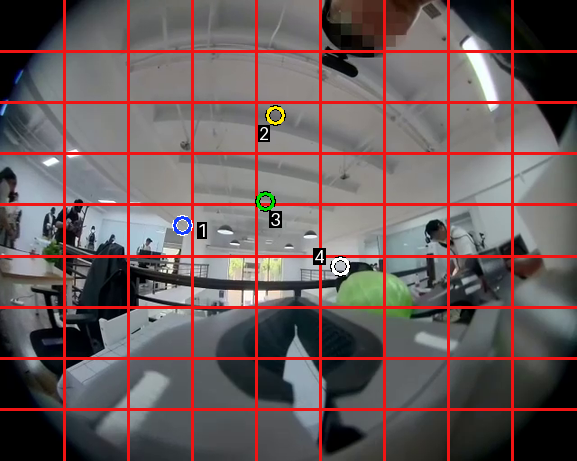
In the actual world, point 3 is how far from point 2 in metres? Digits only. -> 2.96
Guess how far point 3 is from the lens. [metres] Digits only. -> 4.68
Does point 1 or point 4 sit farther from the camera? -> point 4
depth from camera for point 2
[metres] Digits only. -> 1.98
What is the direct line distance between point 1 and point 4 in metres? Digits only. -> 5.89
